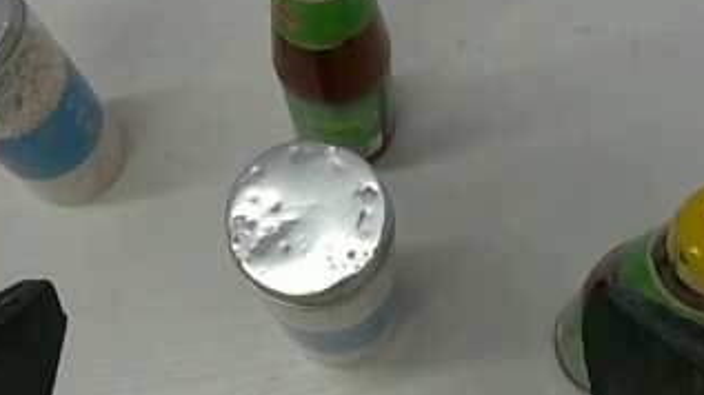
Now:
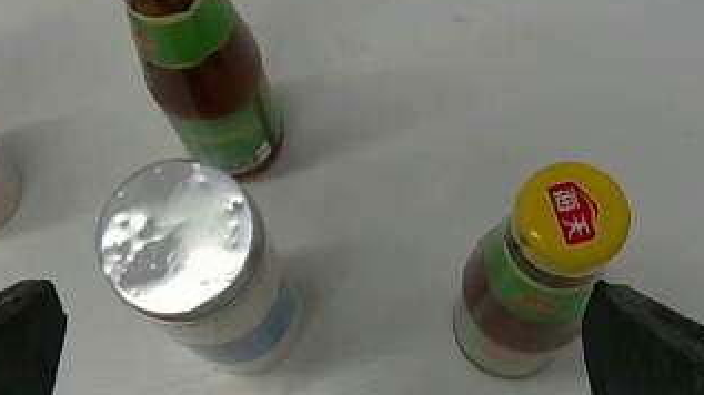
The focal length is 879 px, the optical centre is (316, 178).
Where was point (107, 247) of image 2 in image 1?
[237, 221]
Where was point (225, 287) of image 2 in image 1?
[353, 273]
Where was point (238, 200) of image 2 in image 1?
[373, 188]
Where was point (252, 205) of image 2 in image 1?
[385, 193]
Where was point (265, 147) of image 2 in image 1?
[378, 139]
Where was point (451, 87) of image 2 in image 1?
[569, 97]
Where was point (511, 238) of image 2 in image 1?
[663, 254]
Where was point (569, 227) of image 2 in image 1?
out of view
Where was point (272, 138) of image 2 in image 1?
[385, 131]
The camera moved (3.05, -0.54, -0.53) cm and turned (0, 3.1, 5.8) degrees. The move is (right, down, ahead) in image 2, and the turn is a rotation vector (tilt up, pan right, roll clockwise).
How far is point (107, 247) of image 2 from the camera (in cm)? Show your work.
Match in image 1: (237, 221)
Lens distortion: small
Without the rotation = (237, 221) rotated by (0, -3.1, -5.8) degrees = (194, 231)
Shift in x = 194 - 107 = 87 px
Pixels from centre = 194 - 316 = -122 px
Depth = (focal length * move right - pixels from centre * move ahead) / shift = (879 * 3.05 - (-122) * (-0.53)) / 87 = (2680.95 - 64.66) / 87 = 2616.29 / 87 = 30.1 cm
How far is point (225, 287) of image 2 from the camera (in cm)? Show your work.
Match in image 1: (353, 273)
Lens distortion: small
Without the rotation = (353, 273) rotated by (0, -3.1, -5.8) degrees = (315, 271)
Shift in x = 315 - 225 = 90 px
Pixels from centre = 315 - 316 = -1 px
Depth = (focal length * move right - pixels from centre * move ahead) / shift = (879 * 3.05 - (-1) * (-0.53)) / 90 = (2680.95 - 0.53) / 90 = 2680.42 / 90 = 29.8 cm
